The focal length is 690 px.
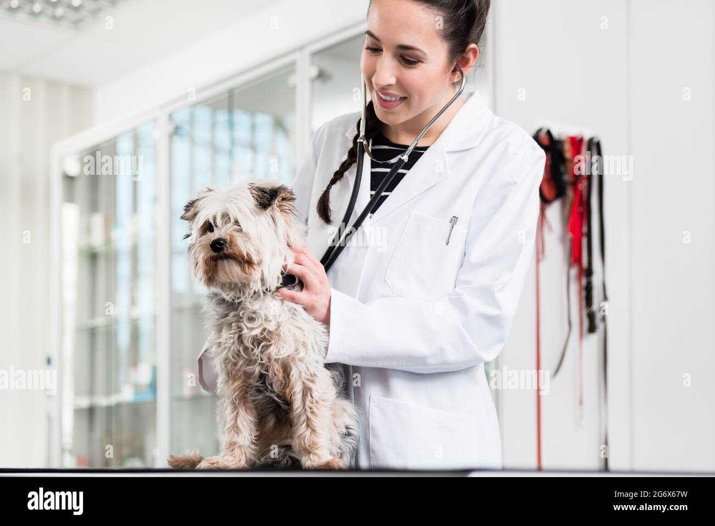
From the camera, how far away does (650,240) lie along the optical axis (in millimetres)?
2873

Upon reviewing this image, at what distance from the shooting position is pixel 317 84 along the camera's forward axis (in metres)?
2.93

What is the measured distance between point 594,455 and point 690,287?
787 millimetres

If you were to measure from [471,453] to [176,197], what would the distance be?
2.78 meters

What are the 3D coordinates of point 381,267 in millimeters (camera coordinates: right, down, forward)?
(37, 8, 1077)

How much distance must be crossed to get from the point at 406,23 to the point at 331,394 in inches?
21.2

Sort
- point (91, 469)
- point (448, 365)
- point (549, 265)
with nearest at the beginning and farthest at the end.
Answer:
point (91, 469), point (448, 365), point (549, 265)

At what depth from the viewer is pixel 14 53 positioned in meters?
4.41

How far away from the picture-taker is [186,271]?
3604mm

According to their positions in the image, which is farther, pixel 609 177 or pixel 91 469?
pixel 609 177

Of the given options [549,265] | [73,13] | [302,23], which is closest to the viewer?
[549,265]

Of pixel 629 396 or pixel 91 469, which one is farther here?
pixel 629 396

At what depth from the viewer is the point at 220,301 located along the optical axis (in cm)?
93

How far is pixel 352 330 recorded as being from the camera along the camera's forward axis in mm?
908

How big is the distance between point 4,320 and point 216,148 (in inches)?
88.7

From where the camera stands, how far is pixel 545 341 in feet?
8.41

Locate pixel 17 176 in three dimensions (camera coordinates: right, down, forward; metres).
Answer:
(-2.35, -0.60, 4.76)

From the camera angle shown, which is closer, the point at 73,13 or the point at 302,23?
the point at 302,23

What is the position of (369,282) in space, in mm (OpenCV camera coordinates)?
(19, 30, 1084)

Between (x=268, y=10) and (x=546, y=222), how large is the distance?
1.79 m

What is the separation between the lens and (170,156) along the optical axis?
11.6 ft

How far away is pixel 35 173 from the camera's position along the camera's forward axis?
484 cm

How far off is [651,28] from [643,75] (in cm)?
20
